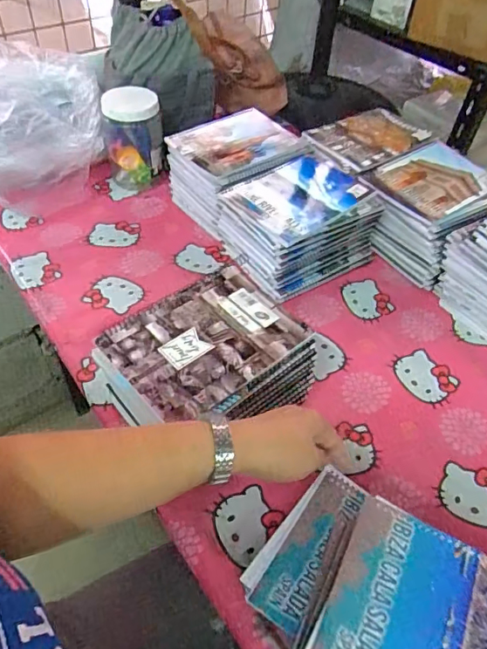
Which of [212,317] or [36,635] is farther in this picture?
[212,317]

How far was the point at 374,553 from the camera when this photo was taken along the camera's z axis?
16.36 inches

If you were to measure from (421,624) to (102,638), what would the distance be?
0.32 metres

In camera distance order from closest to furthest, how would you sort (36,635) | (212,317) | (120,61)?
(36,635)
(212,317)
(120,61)

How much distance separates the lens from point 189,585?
0.54 m

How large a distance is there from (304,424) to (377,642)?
0.17 meters

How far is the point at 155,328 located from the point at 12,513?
0.832ft

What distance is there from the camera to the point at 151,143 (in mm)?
873

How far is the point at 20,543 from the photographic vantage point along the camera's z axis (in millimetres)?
346

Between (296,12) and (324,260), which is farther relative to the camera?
(296,12)

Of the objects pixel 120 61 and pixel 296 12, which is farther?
pixel 296 12

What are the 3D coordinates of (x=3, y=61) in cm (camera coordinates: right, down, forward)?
(-40.0, -43.9, 82.9)

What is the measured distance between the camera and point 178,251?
827 mm

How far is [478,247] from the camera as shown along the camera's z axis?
0.66 meters

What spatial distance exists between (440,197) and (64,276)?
0.59 meters

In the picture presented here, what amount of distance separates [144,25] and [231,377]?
0.72 metres

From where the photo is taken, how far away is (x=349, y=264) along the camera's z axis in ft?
2.60

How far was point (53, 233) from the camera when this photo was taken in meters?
0.84

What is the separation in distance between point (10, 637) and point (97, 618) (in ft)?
1.06

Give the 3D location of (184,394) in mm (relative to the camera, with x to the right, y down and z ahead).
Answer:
(-59, 70, 496)

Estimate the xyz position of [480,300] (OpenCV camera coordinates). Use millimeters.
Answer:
(335, -34, 702)

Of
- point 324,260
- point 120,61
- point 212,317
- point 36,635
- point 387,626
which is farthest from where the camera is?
point 120,61

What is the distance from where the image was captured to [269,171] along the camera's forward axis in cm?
79.5
